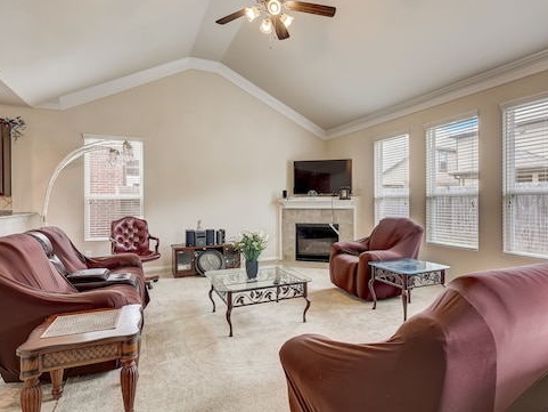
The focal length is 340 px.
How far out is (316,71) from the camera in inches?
205

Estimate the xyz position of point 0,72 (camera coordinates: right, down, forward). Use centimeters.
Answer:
(-290, -143, 386)

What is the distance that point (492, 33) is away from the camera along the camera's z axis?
328 cm

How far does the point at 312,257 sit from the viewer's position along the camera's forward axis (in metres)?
6.57

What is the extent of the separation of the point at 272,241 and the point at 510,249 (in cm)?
407

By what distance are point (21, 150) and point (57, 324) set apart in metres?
4.31

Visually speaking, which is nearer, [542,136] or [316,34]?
[542,136]

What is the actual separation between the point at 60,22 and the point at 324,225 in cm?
482

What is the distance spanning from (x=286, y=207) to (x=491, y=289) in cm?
584

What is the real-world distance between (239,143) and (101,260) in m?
3.37

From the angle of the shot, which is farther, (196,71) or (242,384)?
(196,71)

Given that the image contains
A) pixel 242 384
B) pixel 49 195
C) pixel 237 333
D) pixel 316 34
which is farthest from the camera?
pixel 49 195

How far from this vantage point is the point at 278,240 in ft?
22.0

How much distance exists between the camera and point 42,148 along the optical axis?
17.5 ft

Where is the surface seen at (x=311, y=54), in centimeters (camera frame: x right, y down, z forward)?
(56, -221, 484)

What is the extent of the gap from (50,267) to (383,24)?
407cm

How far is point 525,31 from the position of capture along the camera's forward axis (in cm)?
311

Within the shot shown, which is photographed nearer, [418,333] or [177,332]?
[418,333]

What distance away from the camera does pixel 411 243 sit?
13.6 feet

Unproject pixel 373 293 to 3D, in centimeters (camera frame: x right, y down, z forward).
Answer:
(115, 100, 376)

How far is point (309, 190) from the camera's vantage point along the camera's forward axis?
6.66 metres

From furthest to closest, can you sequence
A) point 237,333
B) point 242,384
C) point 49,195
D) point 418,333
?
point 49,195 > point 237,333 > point 242,384 > point 418,333

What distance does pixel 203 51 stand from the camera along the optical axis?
5755 mm
